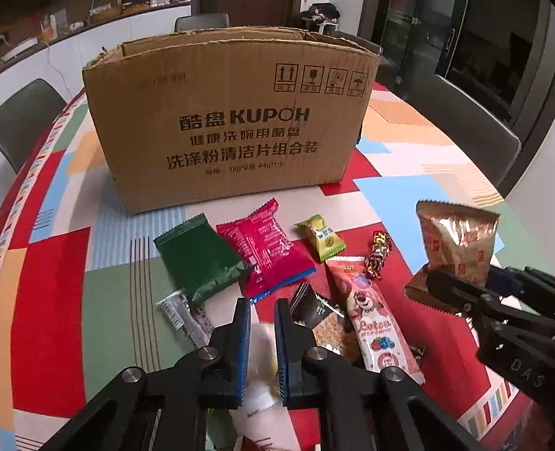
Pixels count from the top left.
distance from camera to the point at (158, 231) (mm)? Around 215 mm.
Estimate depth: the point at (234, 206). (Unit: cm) 24.2 cm from the camera.
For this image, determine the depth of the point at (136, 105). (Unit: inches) The camera is 5.6 in from the point at (136, 105).
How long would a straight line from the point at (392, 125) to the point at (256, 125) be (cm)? It's about 35.7 cm.
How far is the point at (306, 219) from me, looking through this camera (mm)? 236 mm or so.
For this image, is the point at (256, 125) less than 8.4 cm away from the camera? no
